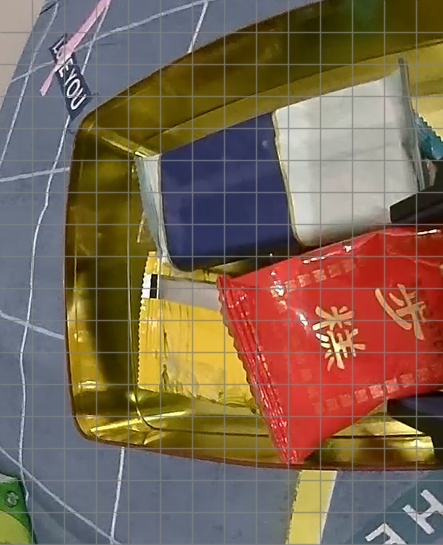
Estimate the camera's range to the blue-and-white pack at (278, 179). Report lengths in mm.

153

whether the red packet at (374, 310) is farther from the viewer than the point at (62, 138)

no

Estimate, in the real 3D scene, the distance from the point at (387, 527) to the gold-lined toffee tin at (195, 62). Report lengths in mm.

229

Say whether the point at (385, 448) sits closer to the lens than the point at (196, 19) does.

yes

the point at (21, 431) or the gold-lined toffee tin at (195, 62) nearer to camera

gold-lined toffee tin at (195, 62)

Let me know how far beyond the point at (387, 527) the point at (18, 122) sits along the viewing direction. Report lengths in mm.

234

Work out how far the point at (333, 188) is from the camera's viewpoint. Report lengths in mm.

141

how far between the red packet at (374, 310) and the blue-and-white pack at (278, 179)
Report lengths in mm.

67

